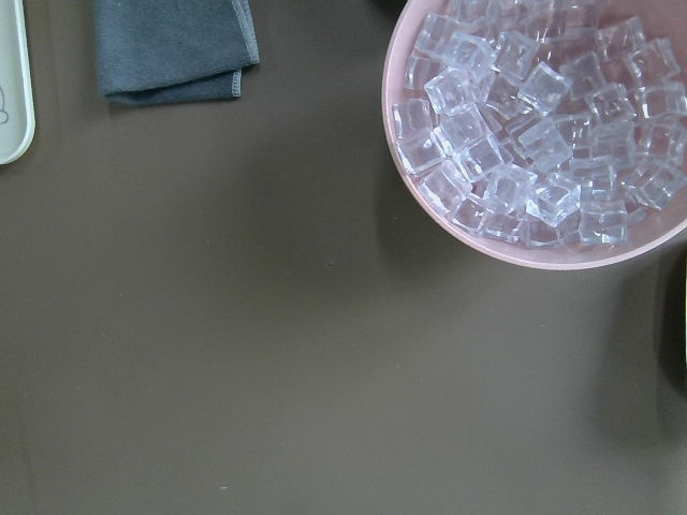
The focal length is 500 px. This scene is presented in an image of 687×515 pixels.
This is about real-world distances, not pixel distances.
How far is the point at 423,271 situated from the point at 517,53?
0.166 metres

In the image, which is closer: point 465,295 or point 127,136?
point 465,295

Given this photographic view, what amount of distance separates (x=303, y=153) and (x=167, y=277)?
15.1 cm

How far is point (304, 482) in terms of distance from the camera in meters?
0.403

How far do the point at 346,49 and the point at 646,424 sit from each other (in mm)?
363

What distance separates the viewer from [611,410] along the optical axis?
0.371m

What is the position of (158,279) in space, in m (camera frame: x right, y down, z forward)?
(-0.155, 0.020, 0.411)

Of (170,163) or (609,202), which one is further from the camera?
(170,163)

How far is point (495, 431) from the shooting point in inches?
15.04

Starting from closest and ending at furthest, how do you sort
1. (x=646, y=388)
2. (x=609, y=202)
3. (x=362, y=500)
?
1. (x=609, y=202)
2. (x=646, y=388)
3. (x=362, y=500)

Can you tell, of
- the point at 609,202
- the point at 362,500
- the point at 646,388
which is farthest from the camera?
the point at 362,500

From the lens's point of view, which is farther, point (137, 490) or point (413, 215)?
point (137, 490)

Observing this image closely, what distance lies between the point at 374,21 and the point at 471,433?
1.071 feet

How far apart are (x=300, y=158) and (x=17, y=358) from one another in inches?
11.91

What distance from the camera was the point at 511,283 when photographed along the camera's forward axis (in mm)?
376

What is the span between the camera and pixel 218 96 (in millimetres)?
393

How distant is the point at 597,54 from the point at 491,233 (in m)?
0.137

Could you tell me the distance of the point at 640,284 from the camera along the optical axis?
0.365 metres

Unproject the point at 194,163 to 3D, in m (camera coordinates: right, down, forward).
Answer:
(-0.122, -0.075, 0.403)

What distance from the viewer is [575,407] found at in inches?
14.71

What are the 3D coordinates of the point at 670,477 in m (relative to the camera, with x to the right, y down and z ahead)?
(0.242, 0.166, 0.367)

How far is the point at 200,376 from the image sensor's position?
410mm

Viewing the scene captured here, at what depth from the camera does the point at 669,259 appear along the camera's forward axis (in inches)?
14.24
